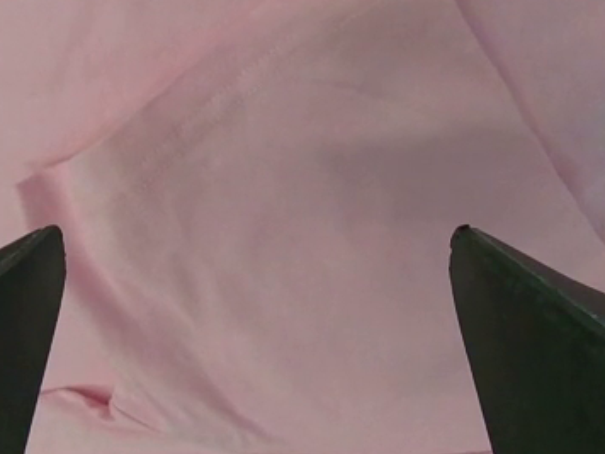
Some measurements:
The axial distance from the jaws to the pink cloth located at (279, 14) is 0.094 meters.
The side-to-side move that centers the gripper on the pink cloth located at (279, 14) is 0.007 meters right.
